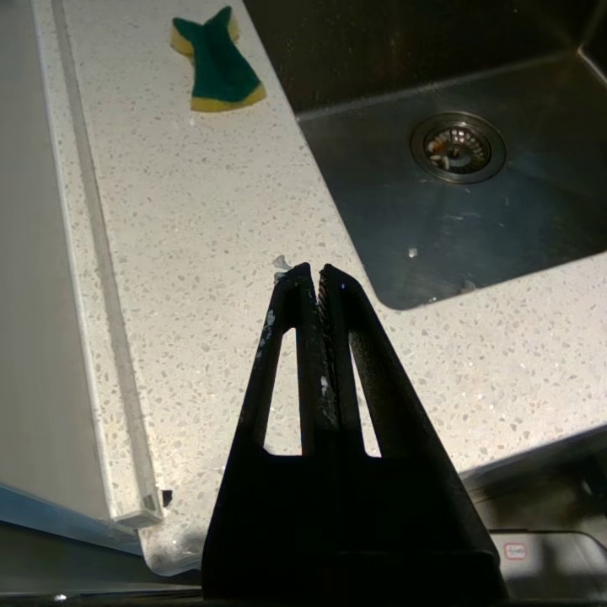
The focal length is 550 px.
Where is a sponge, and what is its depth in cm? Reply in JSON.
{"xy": [228, 87], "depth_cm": 40.4}
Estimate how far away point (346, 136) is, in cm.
70.6
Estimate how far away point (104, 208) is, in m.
0.362
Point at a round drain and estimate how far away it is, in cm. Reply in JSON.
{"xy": [457, 144], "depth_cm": 68.4}
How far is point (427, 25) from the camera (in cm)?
64.9
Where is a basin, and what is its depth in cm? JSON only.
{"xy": [535, 131], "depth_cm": 68.9}
